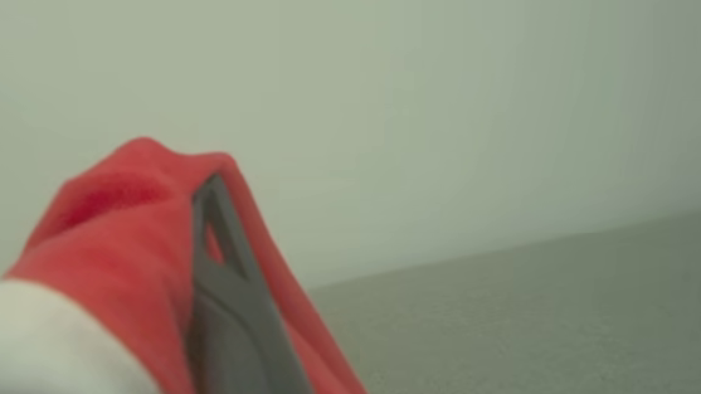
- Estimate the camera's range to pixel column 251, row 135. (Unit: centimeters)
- 58.2 centimetres
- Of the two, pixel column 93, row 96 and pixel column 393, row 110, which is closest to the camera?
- pixel column 93, row 96
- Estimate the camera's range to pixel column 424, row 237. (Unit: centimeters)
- 67.0 centimetres
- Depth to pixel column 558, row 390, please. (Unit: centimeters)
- 41.5 centimetres
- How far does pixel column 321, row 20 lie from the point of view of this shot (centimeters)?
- 56.0 centimetres
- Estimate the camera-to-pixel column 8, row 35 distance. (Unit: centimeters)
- 48.8 centimetres
